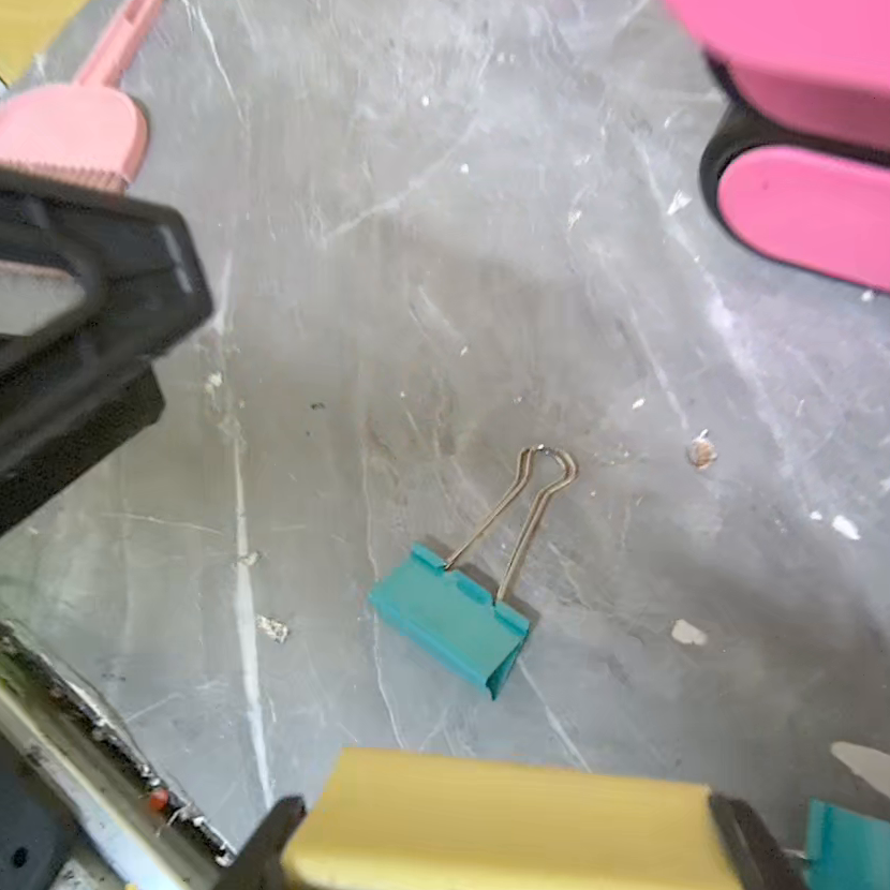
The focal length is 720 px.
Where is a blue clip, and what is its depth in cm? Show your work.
Position in the image: (430, 597)
Endpoints: (428, 651), (573, 460)
Apparent span = √((573 − 428)² + (651 − 460)²) = 240 px
Real span ≈ 8.0 cm
Distance from the camera = focal length × real span / apparent span = 720 × 8.0 / 240 = 24.0 cm
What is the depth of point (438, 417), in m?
0.28
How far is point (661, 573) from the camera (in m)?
0.24
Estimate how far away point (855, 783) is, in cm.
20.5
